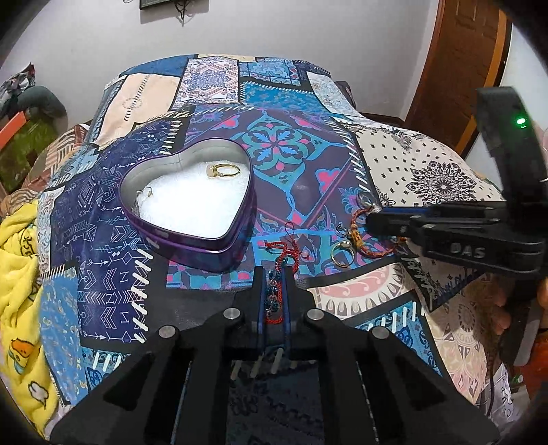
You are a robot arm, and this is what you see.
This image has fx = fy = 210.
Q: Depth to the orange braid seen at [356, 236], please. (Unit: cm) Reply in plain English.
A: It's about 15.7 centimeters away.
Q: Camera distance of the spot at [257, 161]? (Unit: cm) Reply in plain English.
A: Approximately 19.5 centimeters.
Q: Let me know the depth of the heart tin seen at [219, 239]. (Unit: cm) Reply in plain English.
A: Roughly 10.6 centimeters from the viewpoint.
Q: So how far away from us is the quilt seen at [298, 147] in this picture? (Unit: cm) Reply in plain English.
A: The depth is 20.5 centimeters.
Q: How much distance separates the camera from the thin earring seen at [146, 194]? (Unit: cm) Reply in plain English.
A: 13.4 centimeters, roughly.
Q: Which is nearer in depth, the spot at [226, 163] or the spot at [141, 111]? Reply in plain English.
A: Going with the spot at [226, 163].
